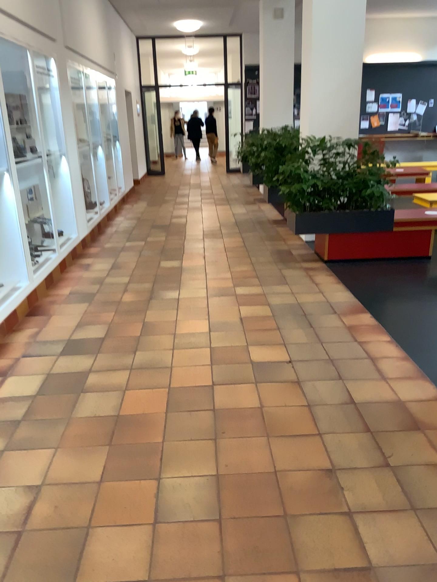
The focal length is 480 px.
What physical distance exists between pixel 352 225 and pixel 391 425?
2.85m

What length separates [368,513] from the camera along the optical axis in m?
1.87

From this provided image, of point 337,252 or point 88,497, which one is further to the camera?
point 337,252

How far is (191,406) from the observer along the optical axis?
261 cm

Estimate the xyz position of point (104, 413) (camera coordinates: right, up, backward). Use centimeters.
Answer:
(-60, -69, -257)

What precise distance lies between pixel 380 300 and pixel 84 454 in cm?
271

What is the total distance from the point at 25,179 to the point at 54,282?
104 centimetres

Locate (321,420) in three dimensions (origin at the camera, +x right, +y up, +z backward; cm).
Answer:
(53, -69, -245)

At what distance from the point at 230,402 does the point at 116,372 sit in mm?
782

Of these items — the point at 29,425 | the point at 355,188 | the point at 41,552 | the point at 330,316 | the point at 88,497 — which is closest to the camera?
the point at 41,552

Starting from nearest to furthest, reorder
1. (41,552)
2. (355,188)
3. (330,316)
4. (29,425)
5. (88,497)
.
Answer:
(41,552) → (88,497) → (29,425) → (330,316) → (355,188)

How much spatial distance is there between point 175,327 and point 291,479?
5.77 ft

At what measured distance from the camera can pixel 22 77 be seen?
4.02m

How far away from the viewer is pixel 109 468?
2.16m

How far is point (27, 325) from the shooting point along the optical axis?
3.73 metres

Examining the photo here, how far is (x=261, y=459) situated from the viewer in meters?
2.18

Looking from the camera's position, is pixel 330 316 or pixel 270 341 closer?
pixel 270 341

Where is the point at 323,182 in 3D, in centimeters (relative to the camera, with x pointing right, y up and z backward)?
(109, 106, -497)

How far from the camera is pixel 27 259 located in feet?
13.8

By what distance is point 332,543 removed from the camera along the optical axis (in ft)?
5.72

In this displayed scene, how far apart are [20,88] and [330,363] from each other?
3.26 metres

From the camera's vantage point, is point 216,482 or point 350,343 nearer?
point 216,482

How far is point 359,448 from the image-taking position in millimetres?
2238
